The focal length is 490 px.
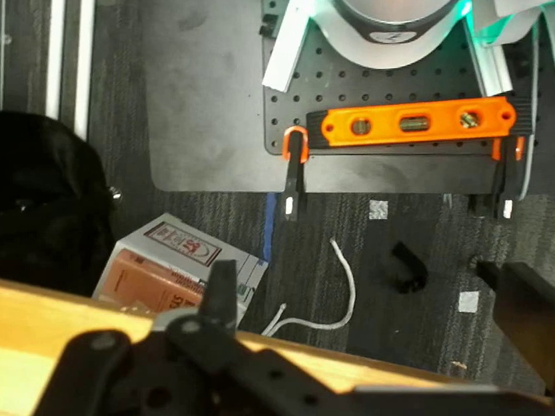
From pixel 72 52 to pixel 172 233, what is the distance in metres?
0.570

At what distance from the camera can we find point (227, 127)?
562 mm

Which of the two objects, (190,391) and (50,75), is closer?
(190,391)

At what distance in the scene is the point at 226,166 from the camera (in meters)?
0.575

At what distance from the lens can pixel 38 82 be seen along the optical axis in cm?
137.0

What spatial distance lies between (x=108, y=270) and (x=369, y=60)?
2.817 feet

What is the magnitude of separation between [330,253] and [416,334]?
32.0 cm

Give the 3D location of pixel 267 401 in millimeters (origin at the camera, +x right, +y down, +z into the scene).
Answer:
(-2, 33, 83)

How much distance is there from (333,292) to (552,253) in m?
0.574

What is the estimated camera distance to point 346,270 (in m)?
1.350

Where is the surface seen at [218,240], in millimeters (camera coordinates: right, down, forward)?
(-168, 93, 1386)

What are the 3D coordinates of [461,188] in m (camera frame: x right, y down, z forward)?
(0.196, -0.021, 0.521)

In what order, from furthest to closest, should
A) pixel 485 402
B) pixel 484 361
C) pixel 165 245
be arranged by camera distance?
pixel 484 361 → pixel 165 245 → pixel 485 402

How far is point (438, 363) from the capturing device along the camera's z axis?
1.333 metres

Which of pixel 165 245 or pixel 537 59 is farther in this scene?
pixel 165 245

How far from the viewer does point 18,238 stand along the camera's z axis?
1.090m

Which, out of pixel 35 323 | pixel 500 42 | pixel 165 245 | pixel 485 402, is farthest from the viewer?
pixel 165 245

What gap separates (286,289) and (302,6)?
1006 millimetres

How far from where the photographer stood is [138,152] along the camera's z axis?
1413mm

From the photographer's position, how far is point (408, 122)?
49.6cm

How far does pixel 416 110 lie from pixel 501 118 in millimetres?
79

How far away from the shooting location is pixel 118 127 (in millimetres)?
1407

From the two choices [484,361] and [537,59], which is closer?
[537,59]
